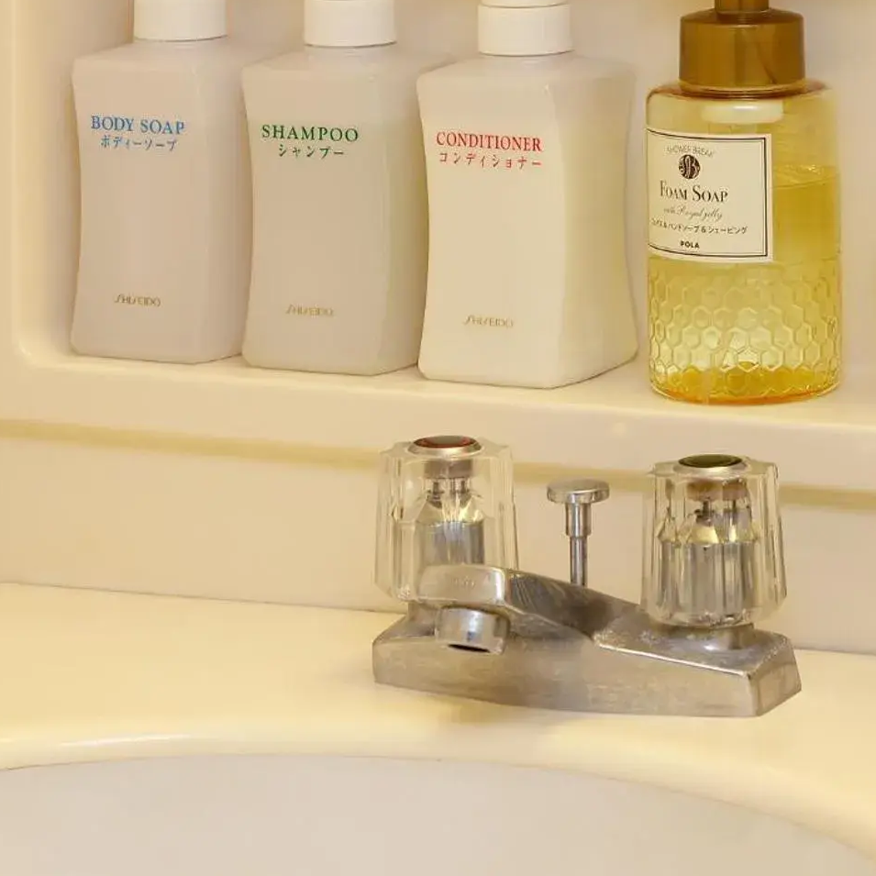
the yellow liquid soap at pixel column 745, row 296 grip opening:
0.08 m
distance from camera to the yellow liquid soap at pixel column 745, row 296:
1.43 m
